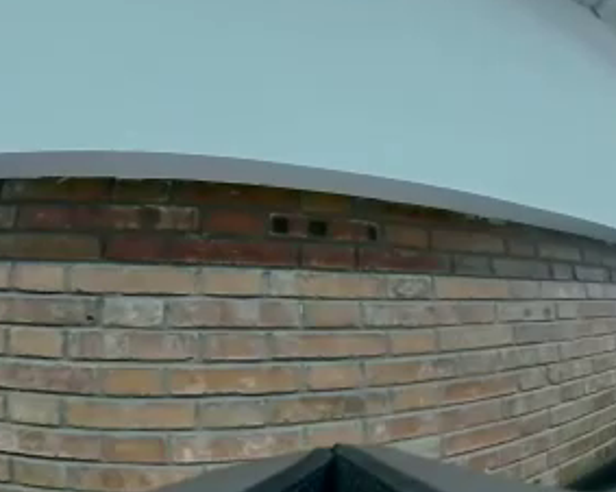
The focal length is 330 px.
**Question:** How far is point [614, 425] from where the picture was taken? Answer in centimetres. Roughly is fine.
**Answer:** It's 74 cm away.

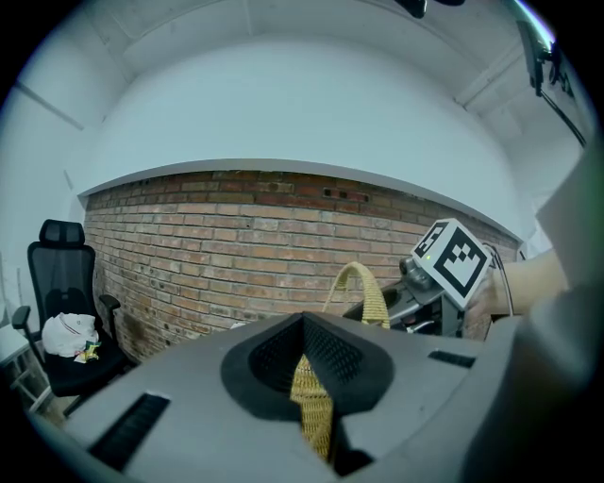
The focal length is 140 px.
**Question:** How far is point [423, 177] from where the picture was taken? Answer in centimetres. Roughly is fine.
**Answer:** It's 51 cm away.

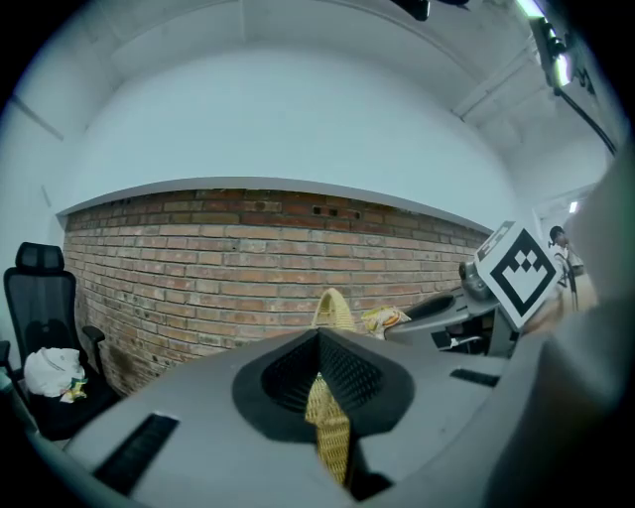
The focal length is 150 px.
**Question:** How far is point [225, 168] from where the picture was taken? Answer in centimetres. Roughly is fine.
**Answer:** It's 45 cm away.

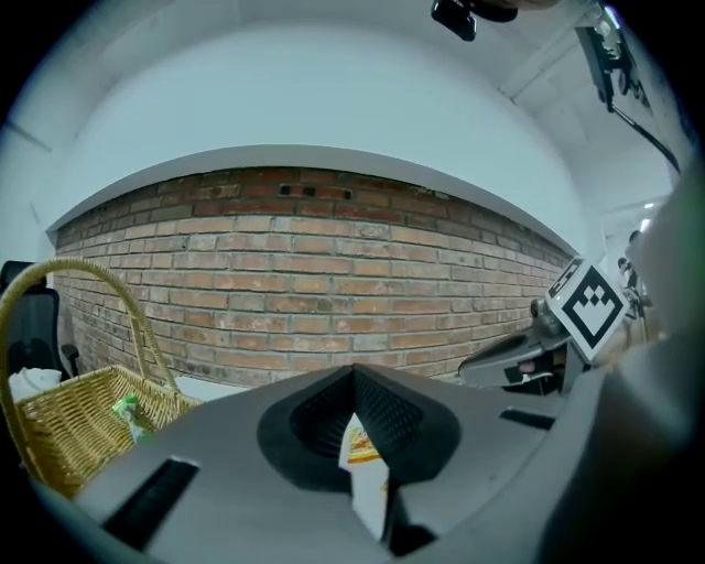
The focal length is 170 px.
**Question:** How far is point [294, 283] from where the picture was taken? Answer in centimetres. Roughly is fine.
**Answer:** It's 46 cm away.

